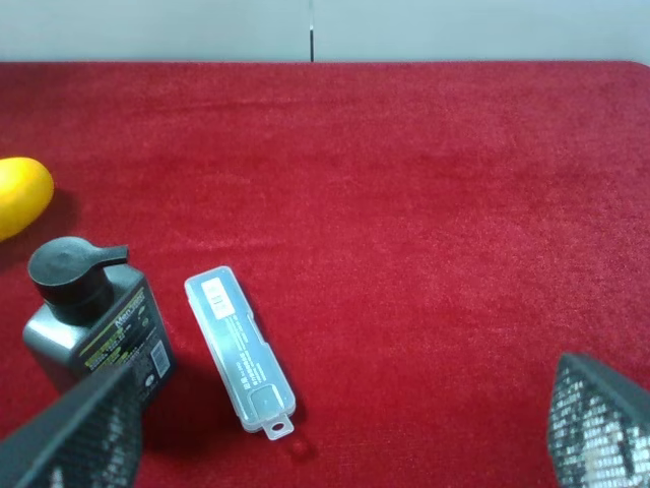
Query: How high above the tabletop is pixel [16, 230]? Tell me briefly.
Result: Pixel [16, 230] is 0.6 inches above the tabletop.
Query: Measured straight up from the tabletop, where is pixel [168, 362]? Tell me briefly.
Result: Measured up from the tabletop, pixel [168, 362] is at 0.6 inches.
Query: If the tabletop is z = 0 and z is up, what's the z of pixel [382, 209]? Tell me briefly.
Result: Relative to the tabletop, the height of pixel [382, 209] is 0.0 inches.
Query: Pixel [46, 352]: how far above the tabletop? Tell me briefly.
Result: Pixel [46, 352] is 3.7 inches above the tabletop.
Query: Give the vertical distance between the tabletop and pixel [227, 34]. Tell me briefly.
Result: Pixel [227, 34] is 0.8 inches above the tabletop.
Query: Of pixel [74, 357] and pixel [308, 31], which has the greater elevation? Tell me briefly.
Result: The one that's higher is pixel [74, 357].
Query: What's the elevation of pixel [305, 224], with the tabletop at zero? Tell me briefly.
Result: Pixel [305, 224] is 0.0 inches above the tabletop.
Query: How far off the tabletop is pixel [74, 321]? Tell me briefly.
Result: Pixel [74, 321] is 4.2 inches above the tabletop.
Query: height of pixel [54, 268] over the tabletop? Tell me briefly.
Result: Measured up from the tabletop, pixel [54, 268] is at 5.3 inches.
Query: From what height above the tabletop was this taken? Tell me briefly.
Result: The camera is 14.8 inches above the tabletop.
